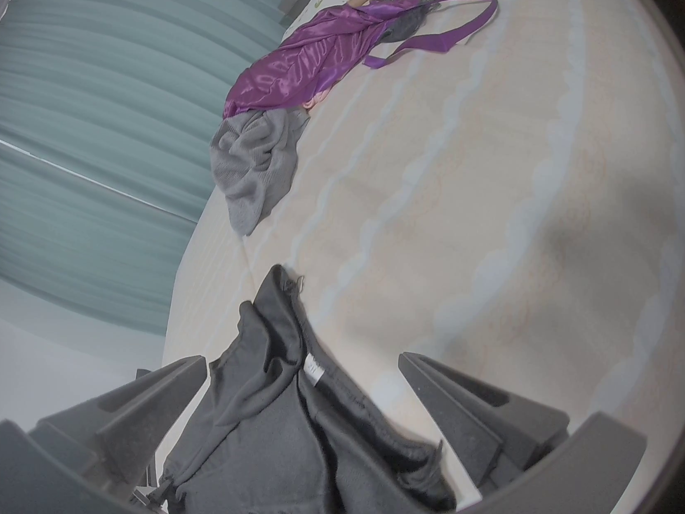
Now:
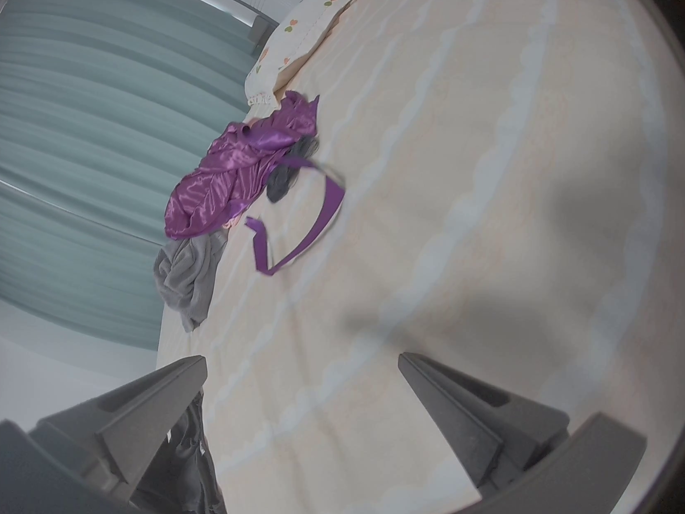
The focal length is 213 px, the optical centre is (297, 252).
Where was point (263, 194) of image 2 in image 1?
[372, 51]
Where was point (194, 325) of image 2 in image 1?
[261, 215]
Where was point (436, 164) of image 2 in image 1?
out of view
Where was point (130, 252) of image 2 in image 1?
[141, 222]
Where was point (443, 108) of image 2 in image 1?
out of view
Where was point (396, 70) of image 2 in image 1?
out of view
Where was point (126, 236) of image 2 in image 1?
[138, 204]
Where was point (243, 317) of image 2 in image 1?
[403, 108]
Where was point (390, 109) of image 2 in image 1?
out of view
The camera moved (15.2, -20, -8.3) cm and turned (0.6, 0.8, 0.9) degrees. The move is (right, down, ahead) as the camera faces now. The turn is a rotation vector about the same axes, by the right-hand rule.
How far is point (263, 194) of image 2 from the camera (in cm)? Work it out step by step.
Match in image 1: (372, 51)
Lens distortion: too large to triangulate
Depth by eye ≈ 31.4 cm
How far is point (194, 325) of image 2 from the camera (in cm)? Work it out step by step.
Match in image 1: (261, 215)
Lens distortion: too large to triangulate
Depth by eye ≈ 39.3 cm
